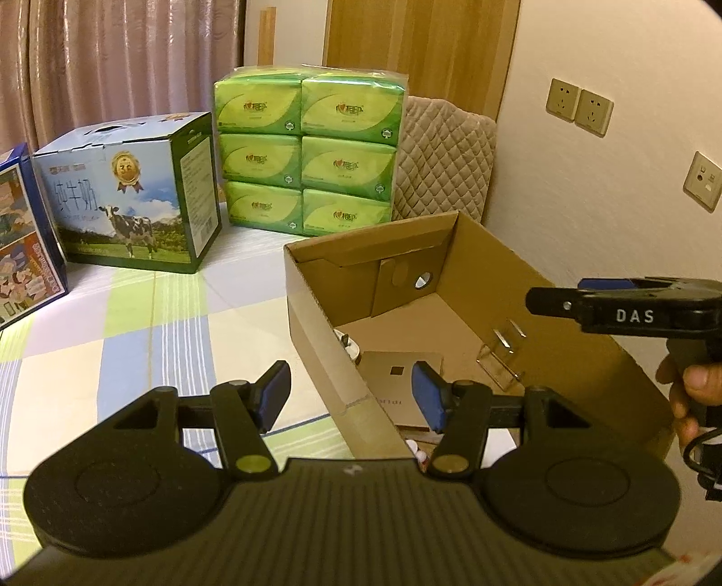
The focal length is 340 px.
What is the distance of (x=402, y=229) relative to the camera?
0.338 metres

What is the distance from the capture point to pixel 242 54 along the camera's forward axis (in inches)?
39.44

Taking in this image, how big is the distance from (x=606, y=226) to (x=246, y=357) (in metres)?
0.747

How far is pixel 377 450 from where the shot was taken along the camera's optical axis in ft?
0.670

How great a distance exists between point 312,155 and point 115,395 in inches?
15.29

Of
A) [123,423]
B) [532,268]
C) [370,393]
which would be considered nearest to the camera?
[123,423]

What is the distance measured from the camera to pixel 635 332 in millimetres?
130

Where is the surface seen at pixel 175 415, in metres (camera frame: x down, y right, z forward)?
(0.033, -0.046, 0.074)

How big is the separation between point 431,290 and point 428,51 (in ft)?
1.664

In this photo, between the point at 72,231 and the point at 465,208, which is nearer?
the point at 72,231

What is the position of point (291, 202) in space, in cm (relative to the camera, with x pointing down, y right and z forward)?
(-12.5, -9.1, 48.6)

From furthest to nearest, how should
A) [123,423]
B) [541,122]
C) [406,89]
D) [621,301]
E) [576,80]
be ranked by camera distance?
[541,122], [576,80], [406,89], [621,301], [123,423]

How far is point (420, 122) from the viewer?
617 mm

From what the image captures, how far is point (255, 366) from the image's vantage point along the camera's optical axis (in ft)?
1.122

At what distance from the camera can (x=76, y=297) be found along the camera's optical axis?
370 millimetres

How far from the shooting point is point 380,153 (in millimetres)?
415

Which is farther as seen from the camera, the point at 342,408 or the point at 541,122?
the point at 541,122

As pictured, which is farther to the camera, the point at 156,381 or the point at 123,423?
the point at 156,381

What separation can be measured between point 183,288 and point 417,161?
0.509m

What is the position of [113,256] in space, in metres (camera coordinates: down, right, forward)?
(-0.045, -0.361, 0.414)

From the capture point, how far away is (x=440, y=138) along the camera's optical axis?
0.656 meters

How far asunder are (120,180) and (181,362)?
23.9 centimetres

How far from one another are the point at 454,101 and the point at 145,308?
0.740 meters
